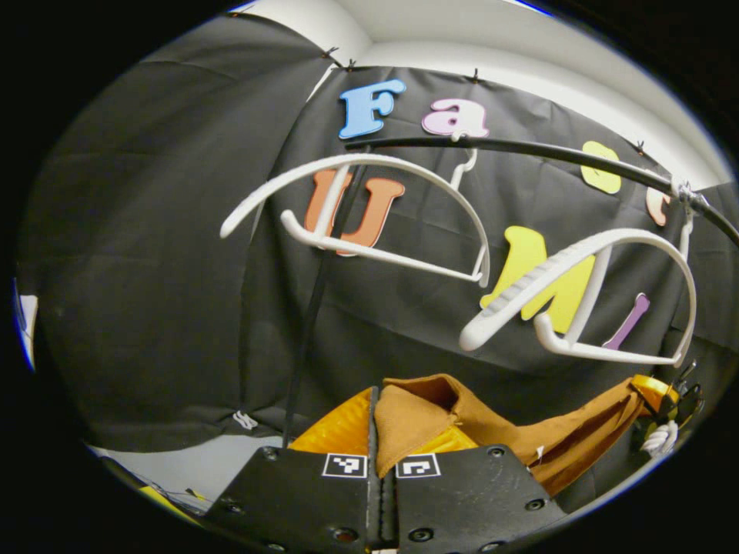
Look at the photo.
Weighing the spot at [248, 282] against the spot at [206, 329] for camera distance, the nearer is the spot at [206, 329].
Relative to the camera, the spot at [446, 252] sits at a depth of 639 mm.
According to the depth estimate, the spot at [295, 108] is 645 mm from the camera.
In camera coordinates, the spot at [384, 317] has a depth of 685 mm.
